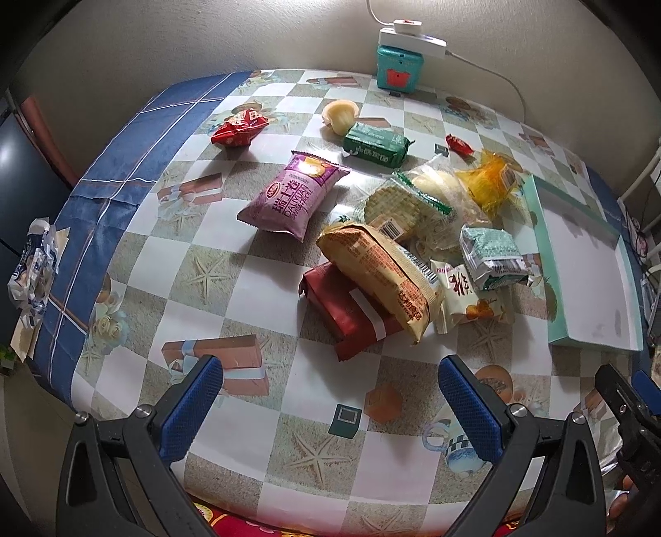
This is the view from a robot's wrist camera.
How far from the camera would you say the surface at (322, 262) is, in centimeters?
22.3 cm

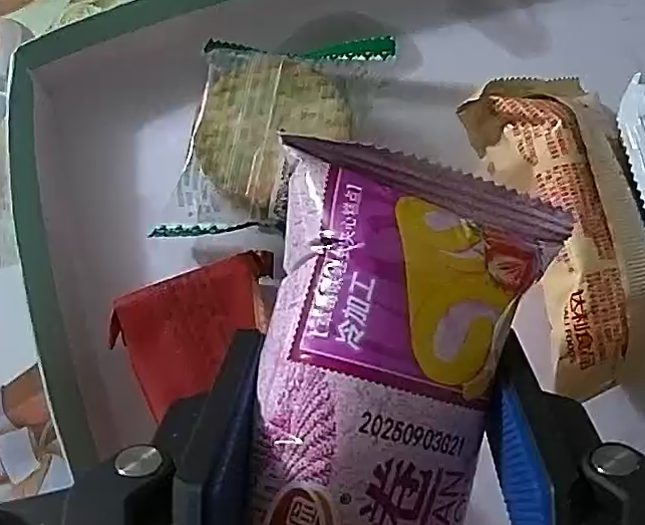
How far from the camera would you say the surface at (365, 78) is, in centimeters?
21.1 cm

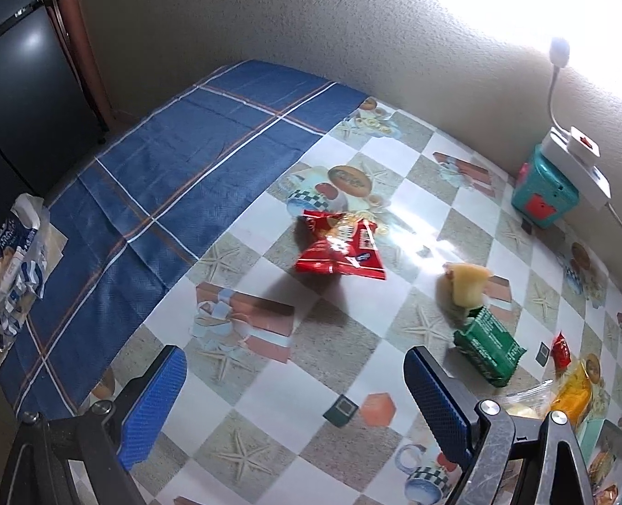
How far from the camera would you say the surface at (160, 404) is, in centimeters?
7.9 cm

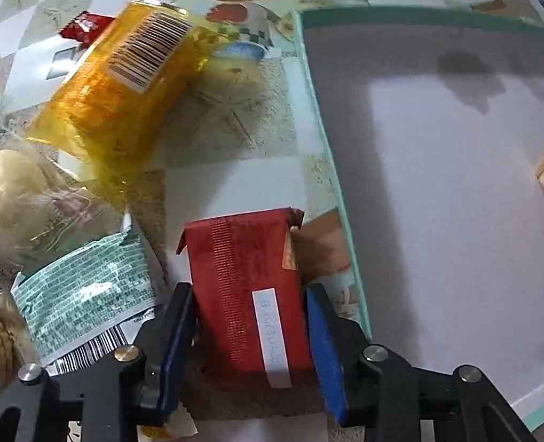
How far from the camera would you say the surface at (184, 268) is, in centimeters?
14.4 cm

